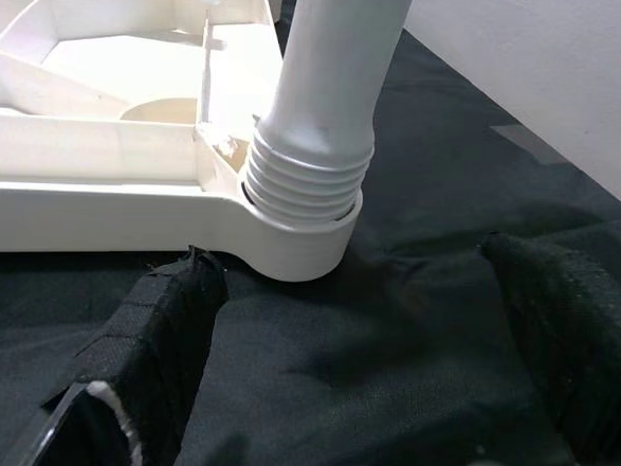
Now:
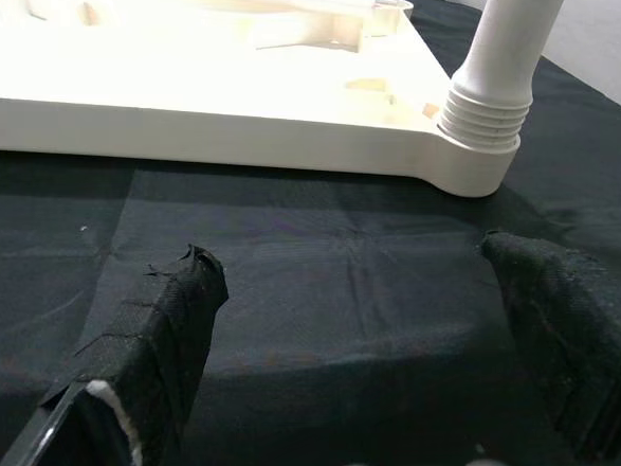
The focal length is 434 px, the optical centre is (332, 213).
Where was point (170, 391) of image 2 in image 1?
on the gripper
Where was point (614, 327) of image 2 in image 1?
on the gripper
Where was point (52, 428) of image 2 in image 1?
on the gripper
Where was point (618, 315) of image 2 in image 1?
on the gripper
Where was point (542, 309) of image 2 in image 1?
on the gripper
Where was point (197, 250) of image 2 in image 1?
on the gripper
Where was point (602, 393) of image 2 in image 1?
on the gripper
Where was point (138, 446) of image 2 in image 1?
on the gripper
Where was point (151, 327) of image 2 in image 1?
on the gripper
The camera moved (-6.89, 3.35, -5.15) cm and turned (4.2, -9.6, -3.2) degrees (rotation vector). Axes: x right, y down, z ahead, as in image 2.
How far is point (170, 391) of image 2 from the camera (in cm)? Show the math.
In image 1: it moves with the camera, so can't triangulate
Estimated depth ≈ 7.4 cm
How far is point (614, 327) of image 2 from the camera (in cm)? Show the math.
In image 1: it moves with the camera, so can't triangulate
Estimated depth ≈ 6.4 cm
